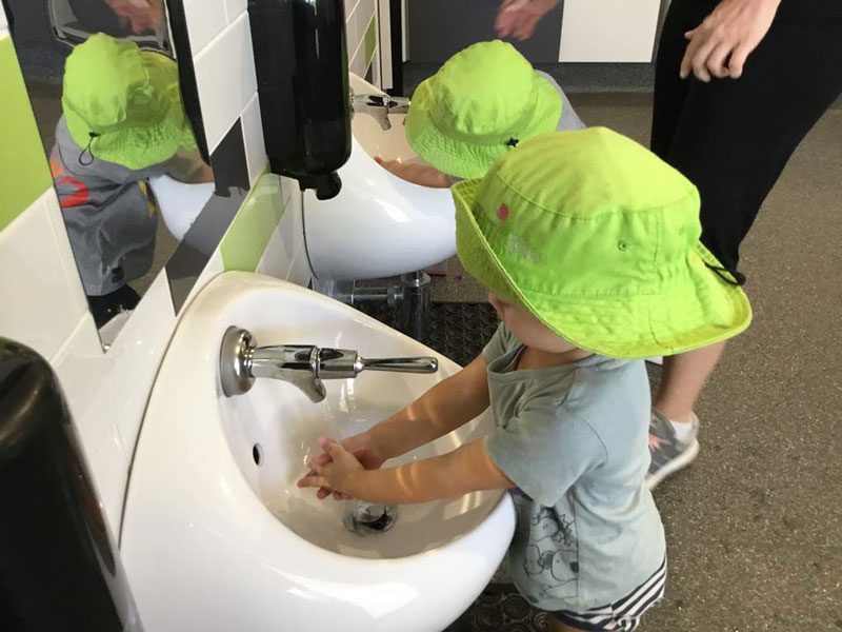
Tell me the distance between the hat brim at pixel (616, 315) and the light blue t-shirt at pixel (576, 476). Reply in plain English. Best guess: 188 mm.
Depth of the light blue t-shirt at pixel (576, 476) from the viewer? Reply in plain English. I'd say 1178 mm.
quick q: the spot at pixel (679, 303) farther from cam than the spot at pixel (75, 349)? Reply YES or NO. YES
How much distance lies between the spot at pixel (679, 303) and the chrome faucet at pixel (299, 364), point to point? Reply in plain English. Somewhere around 376 mm.
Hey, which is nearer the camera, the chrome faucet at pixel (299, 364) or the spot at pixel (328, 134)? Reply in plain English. Should be the chrome faucet at pixel (299, 364).
